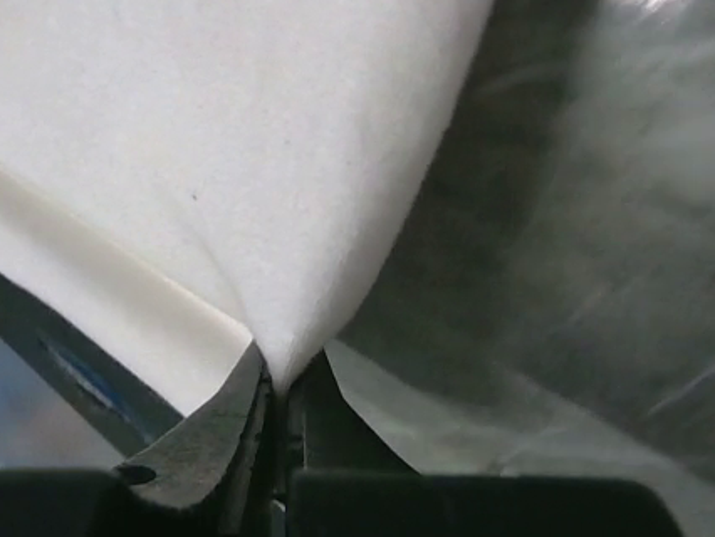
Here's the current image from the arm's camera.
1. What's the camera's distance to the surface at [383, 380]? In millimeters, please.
184
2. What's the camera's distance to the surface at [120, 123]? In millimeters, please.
163
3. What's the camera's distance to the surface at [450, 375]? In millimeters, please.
165
